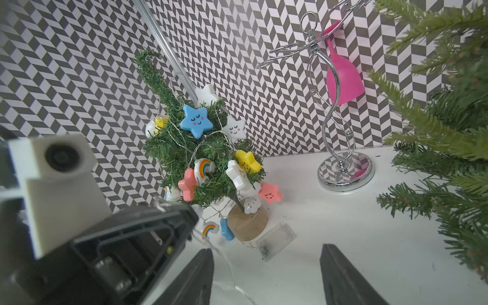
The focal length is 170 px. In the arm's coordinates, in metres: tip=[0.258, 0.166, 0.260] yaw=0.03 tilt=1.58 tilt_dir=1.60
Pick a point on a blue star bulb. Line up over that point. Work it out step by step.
Blue star bulb: pixel (195, 122)
Where the gripper would land: below the image
Offset right in the image ≈ -0.093 m
Offset up in the image ≈ 0.251 m
Image right, in the arm's axes = (cos(yaw), sin(yaw)) = (cos(0.03), sin(0.03)) = (1.000, 0.030)
Image up, in the arm's axes = (-sin(yaw), cos(yaw)) = (-0.030, 1.000)
Move = offset right · image right + offset up · image up = -0.093 · (1.000, 0.030) + 0.251 · (-0.030, 1.000) = (-0.101, 0.248) m
Goal = tip + move = (0.258, 0.166) + (-0.101, 0.248) = (0.157, 0.414) m
Distance to move = √((-0.101)² + 0.248²) = 0.268 m
Lined up before the move (within 0.02 m)? 0.268 ≥ 0.02, so no
